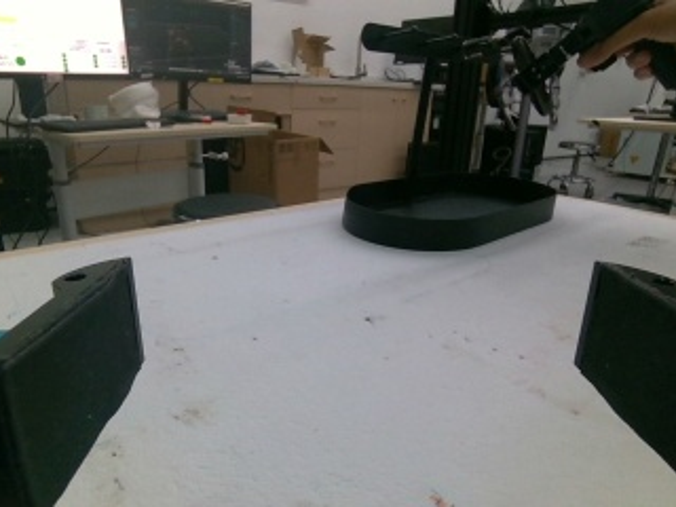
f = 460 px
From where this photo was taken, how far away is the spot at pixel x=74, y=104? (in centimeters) Around 178.9 cm.
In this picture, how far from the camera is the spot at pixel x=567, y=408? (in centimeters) 21.8 cm from the camera.
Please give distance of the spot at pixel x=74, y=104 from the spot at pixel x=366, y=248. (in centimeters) I get 184.6 cm.
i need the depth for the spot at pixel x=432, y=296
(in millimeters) I'd estimate 332 mm.
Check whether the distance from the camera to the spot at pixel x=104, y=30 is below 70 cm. No.
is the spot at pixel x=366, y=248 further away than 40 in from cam No.
